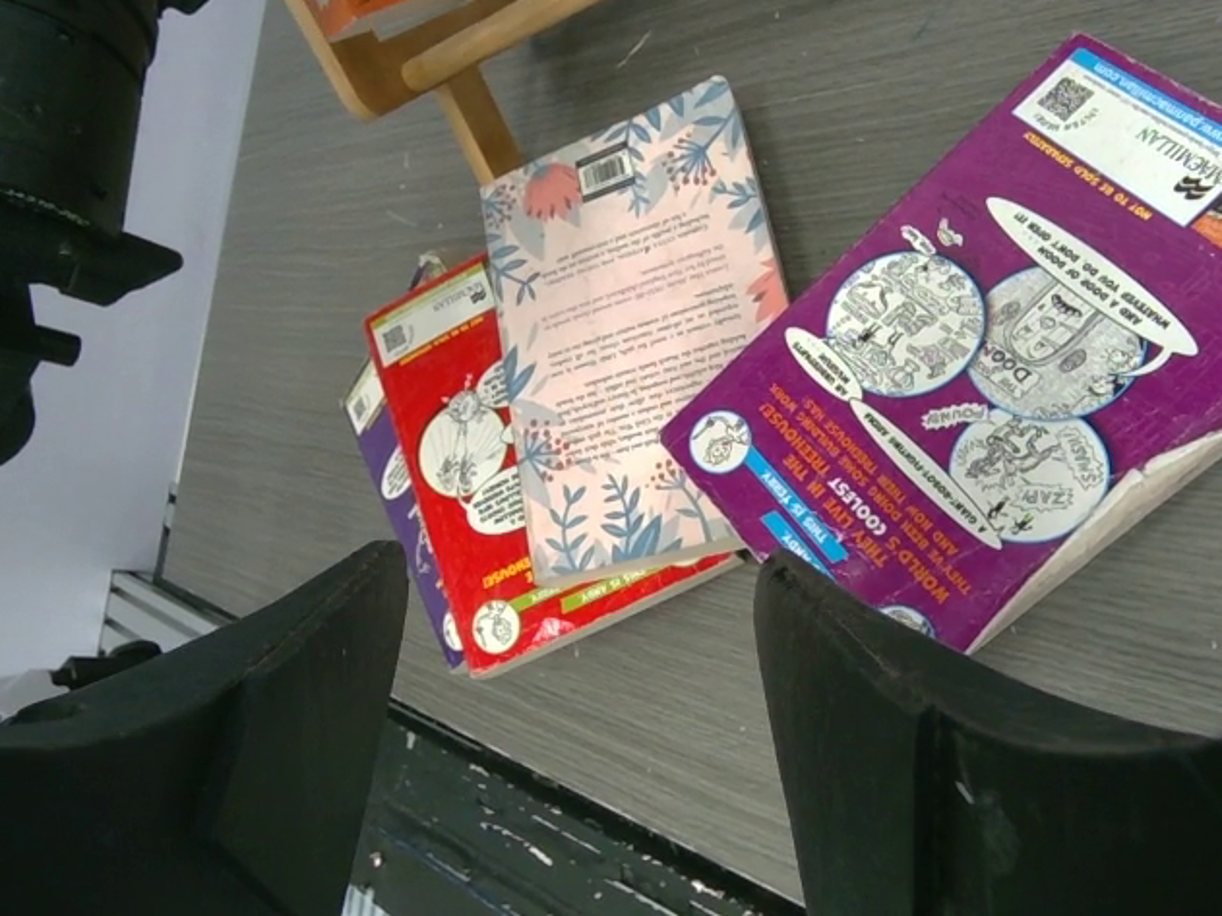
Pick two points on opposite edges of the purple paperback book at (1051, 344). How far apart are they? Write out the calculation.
Physical size ≈ 12.6 cm
Edge pixels: (909, 192), (1180, 482)
Size in the image = sqrt((1180 - 909)^2 + (482 - 192)^2) = 397 px
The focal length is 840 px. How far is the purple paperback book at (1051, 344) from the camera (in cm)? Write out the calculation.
Depth = focal length * physical size / size in the image = 840 * 12.6 / 397 = 26.7 cm
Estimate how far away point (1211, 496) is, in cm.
25.7
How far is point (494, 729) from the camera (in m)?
0.44
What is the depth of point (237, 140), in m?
0.71
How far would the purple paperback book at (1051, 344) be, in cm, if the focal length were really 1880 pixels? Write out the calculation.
Depth = focal length * physical size / size in the image = 1880 * 12.6 / 397 = 59.7 cm
